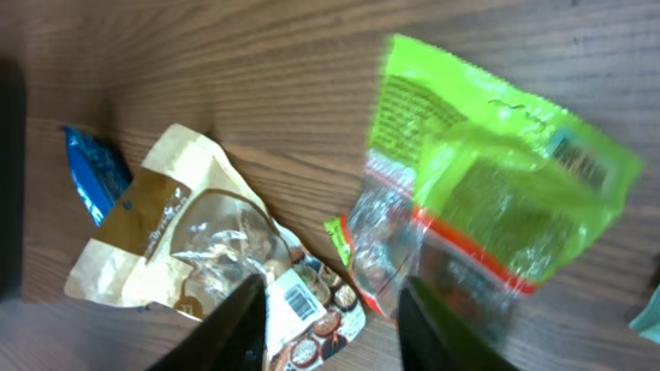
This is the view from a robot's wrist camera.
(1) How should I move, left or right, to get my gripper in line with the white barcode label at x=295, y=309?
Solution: left
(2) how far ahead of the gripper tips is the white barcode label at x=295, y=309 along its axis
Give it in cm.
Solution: approx. 13.4 centimetres
